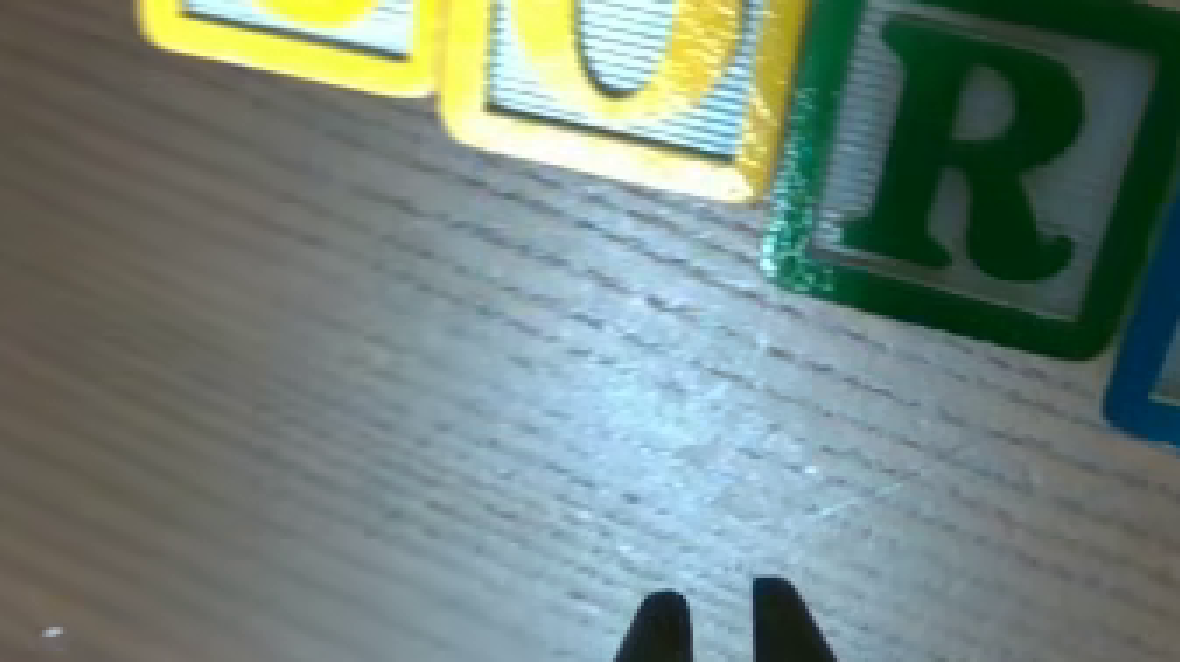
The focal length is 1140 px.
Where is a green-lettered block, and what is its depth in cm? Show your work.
Location: (1006, 50)
Edges: (800, 86), (1170, 178)
Span in the image = √((1170 − 800)² + (178 − 86)²) = 381 px
Physical span ≈ 2.9 cm
Distance = focal length × physical span / span in the image = 1140 × 2.9 / 381 = 8.7 cm
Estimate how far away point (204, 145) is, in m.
0.143
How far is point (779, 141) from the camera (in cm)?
9.4
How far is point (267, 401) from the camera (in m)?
0.155
